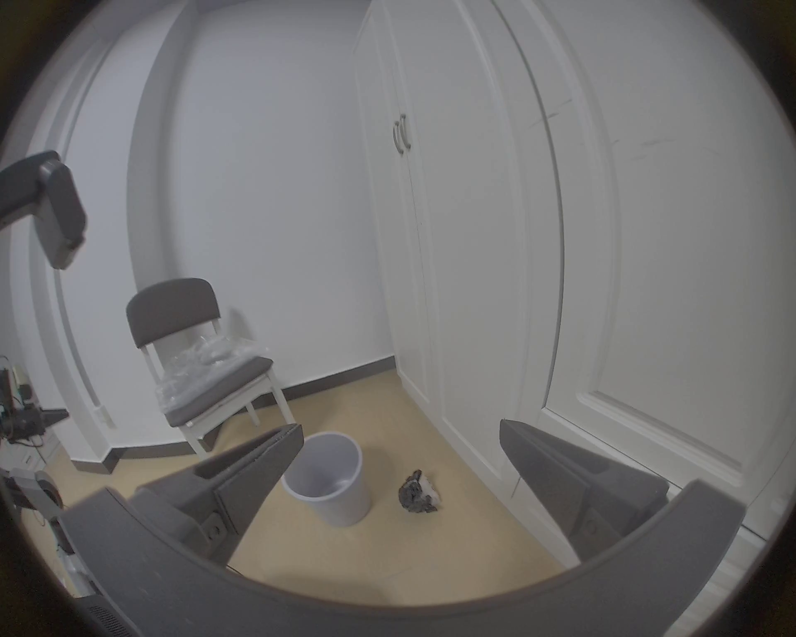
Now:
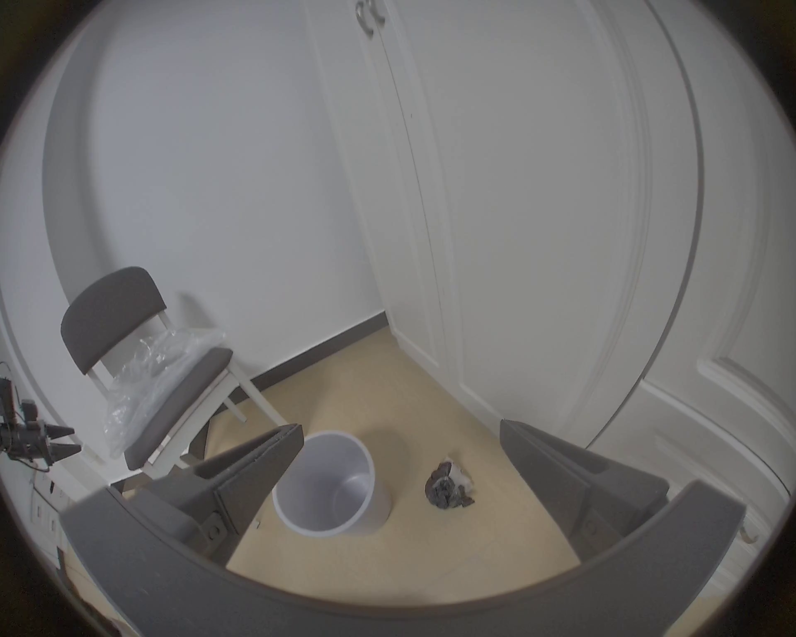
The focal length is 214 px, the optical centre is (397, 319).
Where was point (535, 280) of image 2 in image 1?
[479, 340]
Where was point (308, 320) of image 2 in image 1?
[329, 352]
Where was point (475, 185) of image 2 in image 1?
[449, 279]
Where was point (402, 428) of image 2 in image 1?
[391, 449]
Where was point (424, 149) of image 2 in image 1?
[425, 249]
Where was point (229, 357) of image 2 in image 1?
[269, 365]
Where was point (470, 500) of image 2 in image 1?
[434, 509]
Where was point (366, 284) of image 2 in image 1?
[382, 330]
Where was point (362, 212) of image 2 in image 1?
[385, 276]
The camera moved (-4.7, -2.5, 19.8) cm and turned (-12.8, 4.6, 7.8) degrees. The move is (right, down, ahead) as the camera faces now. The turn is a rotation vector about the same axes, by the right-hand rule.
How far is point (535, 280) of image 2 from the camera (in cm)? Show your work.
In image 1: (479, 340)
Lens distortion: too large to triangulate
Estimated depth: about 25.5 cm
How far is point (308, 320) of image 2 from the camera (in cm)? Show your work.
In image 1: (329, 352)
Lens distortion: small
Corrected for the turn = (329, 352) rotated by (12.8, -4.6, -7.8) degrees = (313, 315)
Shift in x = 313 - 308 = 5 px, too small to triangulate
Estimated depth: about 95.6 cm
